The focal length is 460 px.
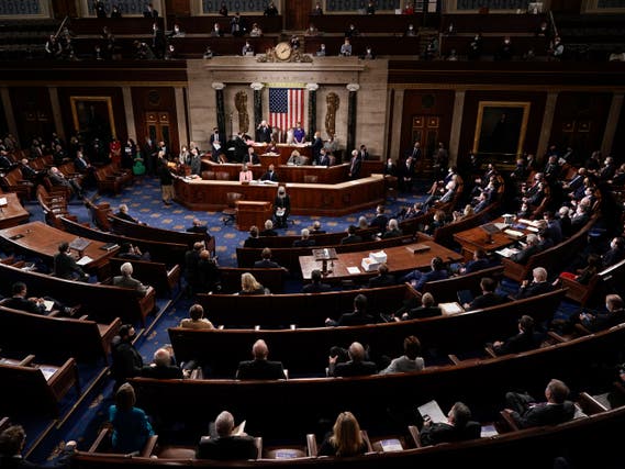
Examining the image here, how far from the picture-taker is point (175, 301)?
7.17 meters

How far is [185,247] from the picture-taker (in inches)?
300

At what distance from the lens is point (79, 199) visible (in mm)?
12918

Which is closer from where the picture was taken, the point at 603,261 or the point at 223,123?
the point at 603,261

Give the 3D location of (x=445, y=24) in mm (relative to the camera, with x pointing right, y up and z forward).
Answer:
(4586, 7248, 16129)

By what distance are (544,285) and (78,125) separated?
1655 cm

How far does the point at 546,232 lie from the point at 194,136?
39.9 ft

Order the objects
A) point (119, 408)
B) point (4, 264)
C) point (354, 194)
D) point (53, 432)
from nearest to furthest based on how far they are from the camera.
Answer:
point (119, 408) < point (53, 432) < point (4, 264) < point (354, 194)

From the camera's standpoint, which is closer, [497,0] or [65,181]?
[65,181]

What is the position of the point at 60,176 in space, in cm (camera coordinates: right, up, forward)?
(-678, 157, 1227)

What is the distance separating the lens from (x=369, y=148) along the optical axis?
616 inches

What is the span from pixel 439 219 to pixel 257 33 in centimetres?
1047

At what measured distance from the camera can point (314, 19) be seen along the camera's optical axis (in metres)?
16.4

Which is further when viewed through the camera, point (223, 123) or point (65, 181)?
point (223, 123)

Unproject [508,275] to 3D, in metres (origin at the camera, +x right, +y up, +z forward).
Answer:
(3.20, -0.67, 7.69)

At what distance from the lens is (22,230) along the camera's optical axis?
828 centimetres

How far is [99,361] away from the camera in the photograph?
18.2 feet

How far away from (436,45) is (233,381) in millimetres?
15128

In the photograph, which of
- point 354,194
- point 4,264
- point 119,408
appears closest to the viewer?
point 119,408

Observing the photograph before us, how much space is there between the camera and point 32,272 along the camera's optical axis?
638 centimetres

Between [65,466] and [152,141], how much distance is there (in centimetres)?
1386

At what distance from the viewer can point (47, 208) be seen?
381 inches

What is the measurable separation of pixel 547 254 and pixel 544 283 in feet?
4.86
